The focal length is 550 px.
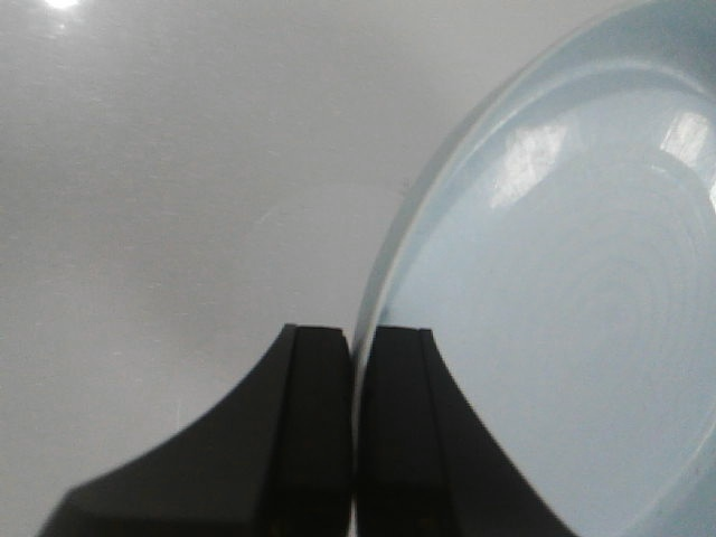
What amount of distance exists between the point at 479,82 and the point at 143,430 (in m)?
0.23

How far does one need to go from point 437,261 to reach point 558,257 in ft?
0.12

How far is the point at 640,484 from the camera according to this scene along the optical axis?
7.22 inches

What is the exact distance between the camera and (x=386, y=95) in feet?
0.90

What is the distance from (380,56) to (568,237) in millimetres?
164

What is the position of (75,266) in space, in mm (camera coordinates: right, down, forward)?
(-119, 10, 232)

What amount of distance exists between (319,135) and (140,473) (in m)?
0.21

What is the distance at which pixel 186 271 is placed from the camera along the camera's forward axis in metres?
0.24

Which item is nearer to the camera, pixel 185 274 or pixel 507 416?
pixel 507 416

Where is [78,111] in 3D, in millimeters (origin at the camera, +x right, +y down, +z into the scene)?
(-119, -56, 234)

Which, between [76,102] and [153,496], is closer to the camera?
[153,496]

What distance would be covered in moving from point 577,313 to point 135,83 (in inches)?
7.95

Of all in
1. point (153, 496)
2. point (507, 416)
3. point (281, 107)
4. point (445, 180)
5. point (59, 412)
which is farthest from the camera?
point (281, 107)

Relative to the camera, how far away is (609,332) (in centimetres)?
16.1

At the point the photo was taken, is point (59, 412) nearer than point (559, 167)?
No

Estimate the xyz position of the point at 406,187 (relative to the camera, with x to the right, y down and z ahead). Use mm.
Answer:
(24, -28, 277)

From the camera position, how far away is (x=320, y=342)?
108 millimetres

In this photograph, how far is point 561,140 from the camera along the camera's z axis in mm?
139

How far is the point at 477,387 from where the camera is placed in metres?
0.15

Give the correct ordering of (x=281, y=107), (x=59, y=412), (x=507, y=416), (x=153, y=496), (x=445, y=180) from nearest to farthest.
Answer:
(x=153, y=496) < (x=445, y=180) < (x=507, y=416) < (x=59, y=412) < (x=281, y=107)

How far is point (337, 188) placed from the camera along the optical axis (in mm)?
267

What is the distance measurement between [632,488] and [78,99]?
258 mm

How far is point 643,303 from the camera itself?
163mm
